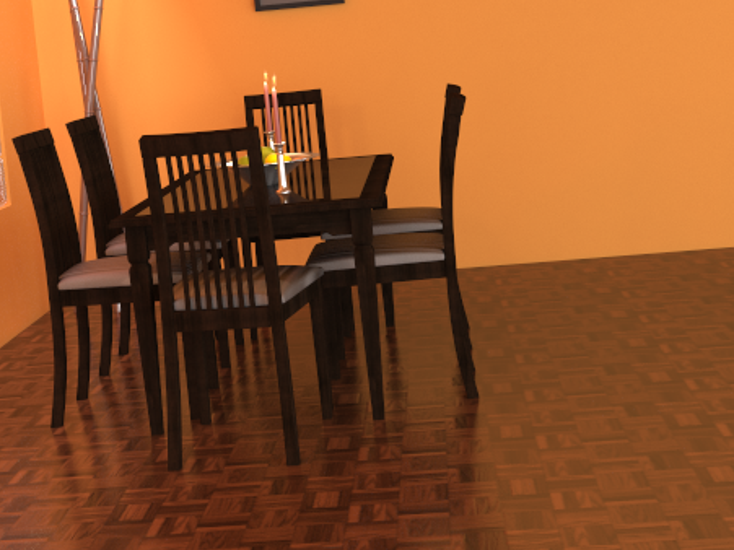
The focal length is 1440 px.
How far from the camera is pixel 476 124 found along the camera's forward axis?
5780 millimetres

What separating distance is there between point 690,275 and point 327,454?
2.26 m

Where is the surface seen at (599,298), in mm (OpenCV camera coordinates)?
(802, 79, 5034)

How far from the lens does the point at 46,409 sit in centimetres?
415

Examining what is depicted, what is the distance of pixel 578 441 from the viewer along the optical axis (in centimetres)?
341

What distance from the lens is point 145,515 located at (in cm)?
315

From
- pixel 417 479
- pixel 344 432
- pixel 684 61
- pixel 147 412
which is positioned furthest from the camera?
pixel 684 61

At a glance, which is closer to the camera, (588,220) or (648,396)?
(648,396)

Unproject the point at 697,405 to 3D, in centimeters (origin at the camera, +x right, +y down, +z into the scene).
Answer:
(81, 32, 363)

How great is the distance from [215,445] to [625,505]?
3.69 ft

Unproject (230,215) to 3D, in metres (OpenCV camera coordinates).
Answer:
(-0.32, -0.14, 3.35)

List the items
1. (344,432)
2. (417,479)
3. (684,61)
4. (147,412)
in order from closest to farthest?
1. (417,479)
2. (344,432)
3. (147,412)
4. (684,61)

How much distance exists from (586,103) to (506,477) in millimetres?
2841

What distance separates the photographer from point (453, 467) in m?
3.30

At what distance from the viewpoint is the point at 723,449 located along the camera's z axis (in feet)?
10.7

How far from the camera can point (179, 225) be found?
3.37 metres

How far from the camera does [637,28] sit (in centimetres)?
569

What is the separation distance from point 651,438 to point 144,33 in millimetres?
3150

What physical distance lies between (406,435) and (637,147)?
256cm

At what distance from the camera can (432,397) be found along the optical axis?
3916mm

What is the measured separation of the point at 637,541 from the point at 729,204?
10.7 feet

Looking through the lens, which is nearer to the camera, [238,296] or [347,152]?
[238,296]

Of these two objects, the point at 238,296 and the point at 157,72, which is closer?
the point at 238,296
